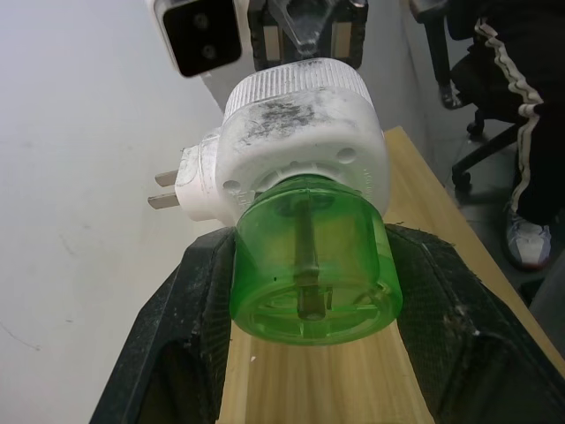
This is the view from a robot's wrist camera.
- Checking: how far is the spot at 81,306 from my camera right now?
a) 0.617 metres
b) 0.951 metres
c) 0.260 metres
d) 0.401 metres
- c)
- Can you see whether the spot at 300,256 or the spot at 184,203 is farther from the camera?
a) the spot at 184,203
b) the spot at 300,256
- a)
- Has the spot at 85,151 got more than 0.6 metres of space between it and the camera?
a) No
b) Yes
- a)
